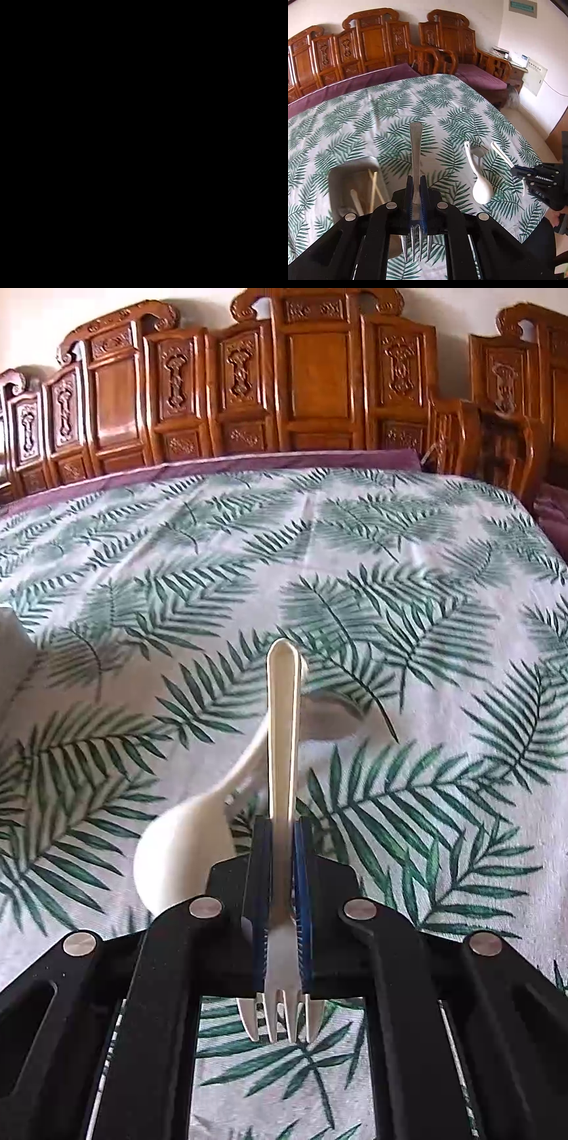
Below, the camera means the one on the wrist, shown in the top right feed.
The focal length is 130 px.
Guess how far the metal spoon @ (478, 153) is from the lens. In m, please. Roughly 0.360 m from the viewpoint.
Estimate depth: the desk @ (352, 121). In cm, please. The desk @ (352, 121) sits about 41.0 cm away.
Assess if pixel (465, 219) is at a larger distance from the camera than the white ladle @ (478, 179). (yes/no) No.
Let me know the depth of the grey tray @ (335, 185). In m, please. Approximately 0.230 m.
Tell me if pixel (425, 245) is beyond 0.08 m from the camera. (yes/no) Yes.
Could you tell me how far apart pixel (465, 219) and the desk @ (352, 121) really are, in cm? Around 46.3 cm.
